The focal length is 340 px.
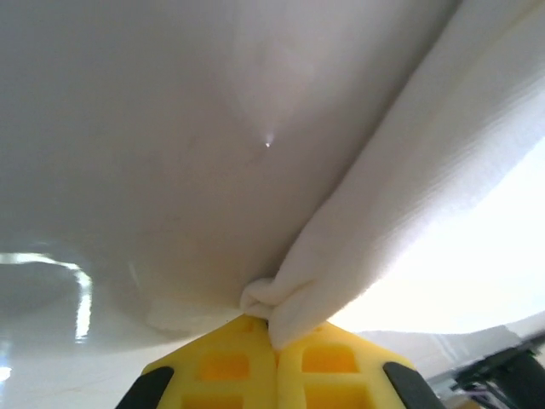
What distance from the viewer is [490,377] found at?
0.44 m

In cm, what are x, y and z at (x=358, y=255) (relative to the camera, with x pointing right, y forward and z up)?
(1.9, 7.5, -1.2)

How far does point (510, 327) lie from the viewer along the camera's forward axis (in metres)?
0.32

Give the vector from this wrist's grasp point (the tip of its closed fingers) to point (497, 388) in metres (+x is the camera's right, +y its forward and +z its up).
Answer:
(0.292, 0.339, -0.205)

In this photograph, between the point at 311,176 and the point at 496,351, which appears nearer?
the point at 311,176

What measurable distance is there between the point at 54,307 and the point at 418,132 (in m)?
0.08

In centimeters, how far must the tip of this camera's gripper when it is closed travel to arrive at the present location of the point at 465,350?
29.4

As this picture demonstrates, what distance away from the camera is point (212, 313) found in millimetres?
89

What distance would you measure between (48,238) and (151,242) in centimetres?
1.7

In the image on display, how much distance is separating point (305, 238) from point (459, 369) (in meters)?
0.40

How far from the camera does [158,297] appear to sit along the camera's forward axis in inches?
2.99

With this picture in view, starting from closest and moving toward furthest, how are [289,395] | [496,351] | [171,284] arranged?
[289,395]
[171,284]
[496,351]

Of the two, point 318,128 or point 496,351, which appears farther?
point 496,351

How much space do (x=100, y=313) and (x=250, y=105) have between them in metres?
0.06

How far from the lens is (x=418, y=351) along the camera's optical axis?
8.94 inches

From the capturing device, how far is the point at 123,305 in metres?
0.07

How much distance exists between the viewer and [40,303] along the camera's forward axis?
6.3 cm

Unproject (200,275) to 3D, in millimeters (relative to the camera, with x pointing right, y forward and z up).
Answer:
(-17, 76, -16)

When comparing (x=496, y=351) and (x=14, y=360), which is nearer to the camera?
(x=14, y=360)

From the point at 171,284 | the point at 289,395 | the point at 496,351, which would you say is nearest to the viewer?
the point at 289,395

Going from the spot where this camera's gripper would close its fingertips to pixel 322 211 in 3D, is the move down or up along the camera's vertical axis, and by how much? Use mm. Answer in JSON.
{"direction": "up", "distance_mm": 33}

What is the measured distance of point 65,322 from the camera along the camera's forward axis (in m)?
0.07

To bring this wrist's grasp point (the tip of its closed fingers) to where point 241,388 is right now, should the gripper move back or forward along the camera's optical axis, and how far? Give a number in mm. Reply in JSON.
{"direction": "back", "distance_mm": 35}

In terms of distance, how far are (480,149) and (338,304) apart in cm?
4.6

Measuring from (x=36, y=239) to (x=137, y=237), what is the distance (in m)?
0.02

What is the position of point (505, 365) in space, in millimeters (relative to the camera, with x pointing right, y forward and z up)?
(304, 434, -211)

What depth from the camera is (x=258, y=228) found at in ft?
0.24
